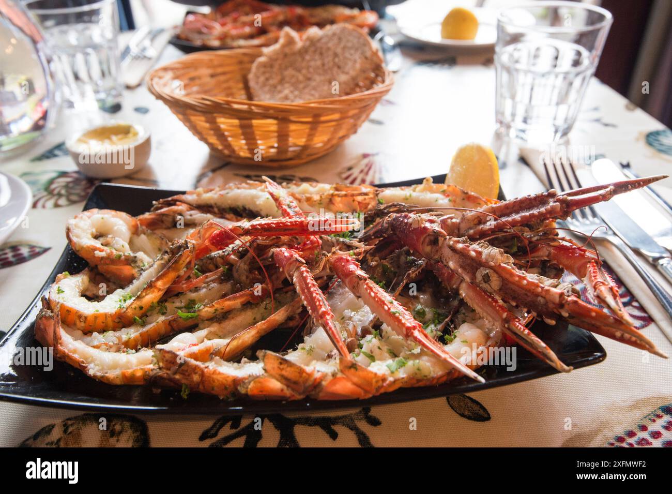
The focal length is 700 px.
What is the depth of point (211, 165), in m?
0.638
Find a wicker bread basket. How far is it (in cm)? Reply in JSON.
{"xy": [257, 122], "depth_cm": 56.2}
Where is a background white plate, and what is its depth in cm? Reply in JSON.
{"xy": [438, 41], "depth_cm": 83.7}
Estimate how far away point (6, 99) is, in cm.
62.5
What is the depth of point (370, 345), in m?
0.410
